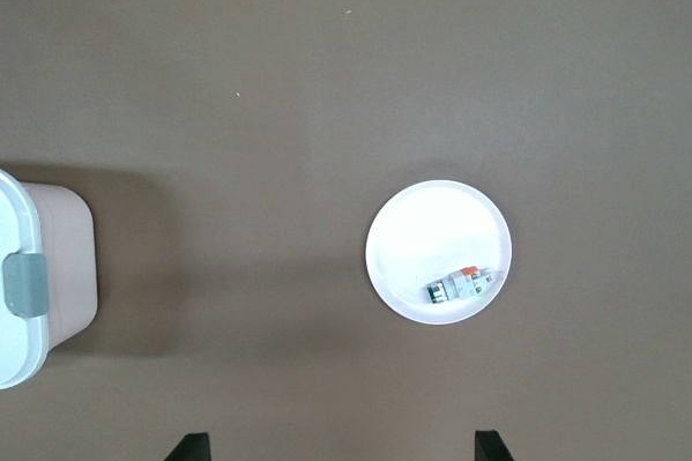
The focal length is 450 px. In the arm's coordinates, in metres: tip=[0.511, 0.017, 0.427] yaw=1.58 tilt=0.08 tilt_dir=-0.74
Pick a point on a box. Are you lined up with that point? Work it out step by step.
Box: pixel (34, 275)
Spot straight below the gripper: (378, 264)
Error right in the picture ≈ -0.338 m
Error up in the picture ≈ 0.015 m (measured parallel to the ground, though from here the point appears below the landing spot)
Picture right, in the arm's axes = (cos(yaw), sin(yaw)) = (cos(1.58), sin(1.58)) = (-0.009, 1.000)
Picture up, in the arm's axes = (-sin(yaw), cos(yaw)) = (-1.000, -0.009)
Move = error right × picture right + error up × picture up = -0.338 × (-0.009, 1.000) + 0.015 × (-1.000, -0.009) = (-0.012, -0.338) m
Goal = tip + move = (0.511, 0.017) + (-0.012, -0.338) = (0.499, -0.321) m
Length of the move = √((-0.012)² + (-0.338)²) = 0.338 m
Lined up (within 0.02 m)? 0.338 ≥ 0.02, so no
